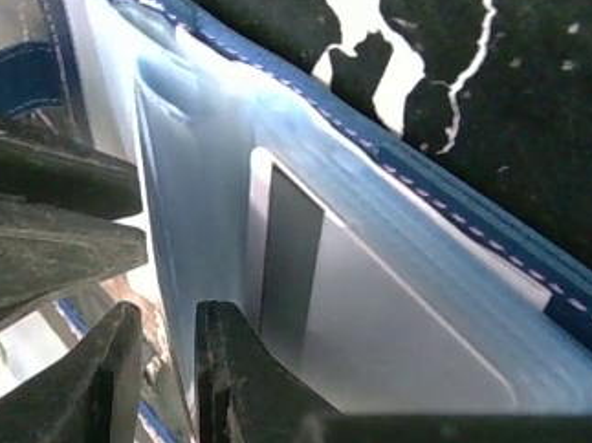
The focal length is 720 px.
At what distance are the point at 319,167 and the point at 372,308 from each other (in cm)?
2.2

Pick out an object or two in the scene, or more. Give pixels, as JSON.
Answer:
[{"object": "upright clear sleeve", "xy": [197, 171]}]

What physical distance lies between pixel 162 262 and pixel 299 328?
43 mm

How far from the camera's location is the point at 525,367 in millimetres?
88

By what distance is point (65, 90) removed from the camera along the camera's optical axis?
7.19 inches

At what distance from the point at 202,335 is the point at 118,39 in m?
0.061

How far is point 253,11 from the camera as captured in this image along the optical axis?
4.60 inches

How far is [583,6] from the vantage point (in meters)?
0.075

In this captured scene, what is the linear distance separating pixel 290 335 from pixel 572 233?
0.188 feet

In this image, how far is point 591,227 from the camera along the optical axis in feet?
0.286

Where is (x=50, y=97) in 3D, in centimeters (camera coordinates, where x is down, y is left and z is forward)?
(-3.4, 6.7, 19.1)

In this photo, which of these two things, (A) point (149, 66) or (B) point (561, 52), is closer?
(B) point (561, 52)

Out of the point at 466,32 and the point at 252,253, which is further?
the point at 252,253

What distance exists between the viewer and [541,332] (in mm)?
88

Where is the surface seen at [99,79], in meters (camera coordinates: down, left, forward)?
(-0.032, 0.044, 0.160)

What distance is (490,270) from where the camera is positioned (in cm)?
9.3

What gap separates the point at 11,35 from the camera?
0.221 meters

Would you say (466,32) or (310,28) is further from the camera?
(310,28)
